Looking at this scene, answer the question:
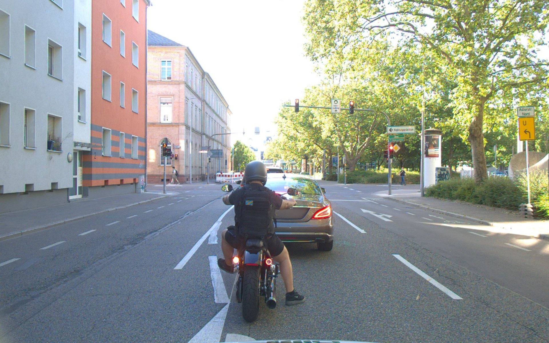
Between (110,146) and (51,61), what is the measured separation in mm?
6648

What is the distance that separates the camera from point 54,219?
13987 millimetres

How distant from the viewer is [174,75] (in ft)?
158

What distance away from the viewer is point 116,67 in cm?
2527

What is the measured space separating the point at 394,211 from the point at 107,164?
14.6m

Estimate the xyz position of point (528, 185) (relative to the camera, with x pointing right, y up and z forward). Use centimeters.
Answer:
(863, -57, 1598)

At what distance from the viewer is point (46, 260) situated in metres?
8.12

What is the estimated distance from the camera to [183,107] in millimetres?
48074

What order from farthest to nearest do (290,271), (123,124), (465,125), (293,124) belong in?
(293,124), (123,124), (465,125), (290,271)

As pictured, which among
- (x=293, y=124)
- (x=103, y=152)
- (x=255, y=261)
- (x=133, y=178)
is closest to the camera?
(x=255, y=261)

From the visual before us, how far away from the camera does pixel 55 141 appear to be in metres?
18.0

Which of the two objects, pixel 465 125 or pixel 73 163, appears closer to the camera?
pixel 73 163

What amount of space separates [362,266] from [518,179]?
12243 mm

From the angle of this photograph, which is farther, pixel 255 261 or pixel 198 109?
pixel 198 109

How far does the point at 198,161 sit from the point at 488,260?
168 ft

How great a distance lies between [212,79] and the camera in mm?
64269

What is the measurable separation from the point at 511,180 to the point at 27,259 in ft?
51.7

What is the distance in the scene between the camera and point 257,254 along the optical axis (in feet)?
14.8

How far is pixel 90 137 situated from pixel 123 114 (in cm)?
500

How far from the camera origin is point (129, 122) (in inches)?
1094

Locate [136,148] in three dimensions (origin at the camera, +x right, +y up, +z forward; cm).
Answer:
(-908, 121, 2944)

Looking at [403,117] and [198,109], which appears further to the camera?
[198,109]

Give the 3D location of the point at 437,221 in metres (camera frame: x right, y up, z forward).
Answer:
(5.04, -1.60, 14.65)
